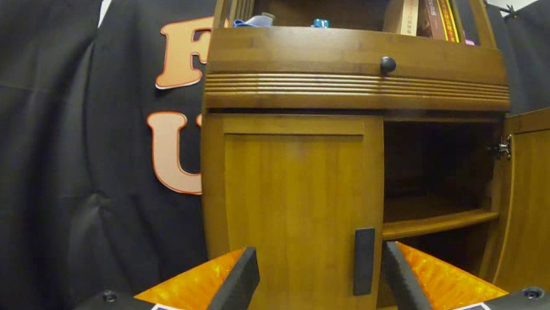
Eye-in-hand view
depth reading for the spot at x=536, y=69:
32.7 inches
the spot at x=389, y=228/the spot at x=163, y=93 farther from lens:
the spot at x=163, y=93
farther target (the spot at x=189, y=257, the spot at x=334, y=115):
the spot at x=189, y=257
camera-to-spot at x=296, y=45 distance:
15.9 inches
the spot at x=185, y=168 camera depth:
37.2 inches
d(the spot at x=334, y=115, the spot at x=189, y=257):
35.9 inches
